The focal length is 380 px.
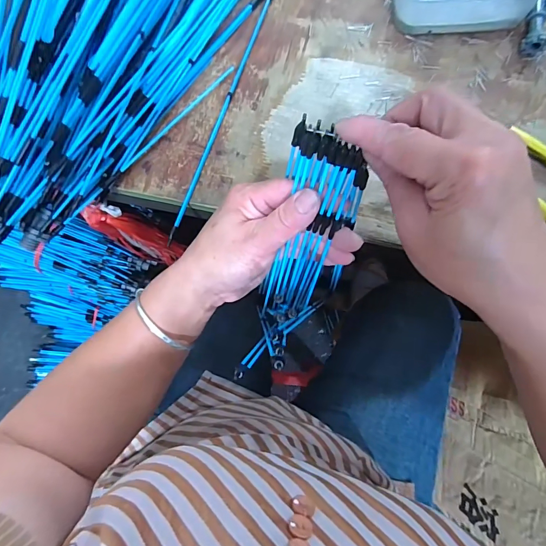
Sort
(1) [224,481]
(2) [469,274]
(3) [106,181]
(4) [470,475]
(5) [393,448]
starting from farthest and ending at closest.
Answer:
(4) [470,475]
(5) [393,448]
(3) [106,181]
(1) [224,481]
(2) [469,274]

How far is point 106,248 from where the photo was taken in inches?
26.68

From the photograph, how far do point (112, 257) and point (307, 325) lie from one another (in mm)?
598

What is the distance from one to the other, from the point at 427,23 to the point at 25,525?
1.548ft

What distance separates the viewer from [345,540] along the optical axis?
0.624 feet

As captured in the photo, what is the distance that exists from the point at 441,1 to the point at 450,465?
686mm

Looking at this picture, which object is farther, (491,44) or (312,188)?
(491,44)

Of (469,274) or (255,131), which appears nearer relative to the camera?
(469,274)

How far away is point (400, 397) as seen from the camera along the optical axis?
0.414m

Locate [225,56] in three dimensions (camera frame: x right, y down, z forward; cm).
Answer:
(-4.4, -20.1, 34.9)

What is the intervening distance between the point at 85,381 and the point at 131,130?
0.206 meters

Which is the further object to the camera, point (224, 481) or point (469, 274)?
point (224, 481)

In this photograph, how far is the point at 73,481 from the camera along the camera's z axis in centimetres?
26.2

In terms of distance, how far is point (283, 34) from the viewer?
0.351 meters

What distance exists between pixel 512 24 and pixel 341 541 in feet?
1.414

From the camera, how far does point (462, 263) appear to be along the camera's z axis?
0.550 ft

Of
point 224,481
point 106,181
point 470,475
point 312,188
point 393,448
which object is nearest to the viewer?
point 224,481

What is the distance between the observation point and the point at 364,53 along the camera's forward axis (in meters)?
0.347

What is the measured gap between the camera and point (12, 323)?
1195 millimetres

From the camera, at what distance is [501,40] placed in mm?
347

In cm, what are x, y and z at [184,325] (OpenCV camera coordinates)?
(-6.5, 3.8, 27.8)

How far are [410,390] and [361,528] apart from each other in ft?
0.778

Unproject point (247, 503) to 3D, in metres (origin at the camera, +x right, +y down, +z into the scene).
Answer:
(-0.014, 0.119, 0.198)
